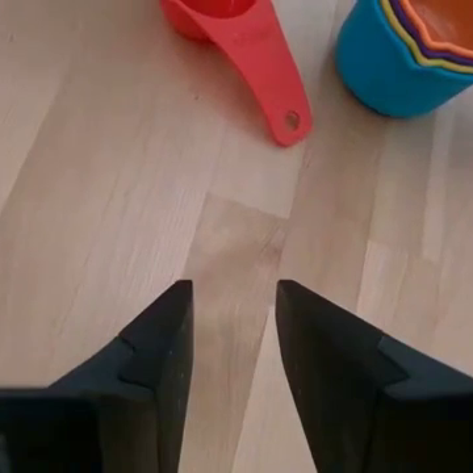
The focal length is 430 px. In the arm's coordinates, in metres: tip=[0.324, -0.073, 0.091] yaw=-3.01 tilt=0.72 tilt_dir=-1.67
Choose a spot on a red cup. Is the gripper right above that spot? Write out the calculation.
Red cup: at (234, 32)
Where the gripper would land: (174, 342)
Offset right in the image: about 0.023 m
Offset up in the image: about 0.158 m
Image right, in the arm's axes = (cos(yaw), sin(yaw)) = (cos(-3.01), sin(-3.01)) = (-0.991, -0.131)
Image up, in the arm's axes = (-sin(yaw), cos(yaw)) = (0.131, -0.991)
Move = offset right * image right + offset up * image up = 0.023 * (-0.991, -0.131) + 0.158 * (0.131, -0.991) = (-0.002, -0.160) m
Target = tip + move = (0.324, -0.073) + (-0.002, -0.160) = (0.322, -0.233) m
Length of the move = sqrt((-0.002)^2 + (-0.160)^2) = 0.160 m
Lined up (within 0.02 m)? 0.160 >= 0.02, so no
